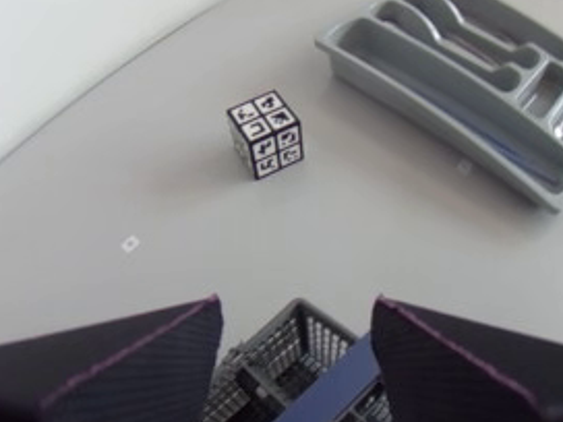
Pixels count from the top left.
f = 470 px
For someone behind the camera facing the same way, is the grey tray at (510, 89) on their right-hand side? Yes
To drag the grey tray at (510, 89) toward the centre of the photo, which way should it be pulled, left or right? Left
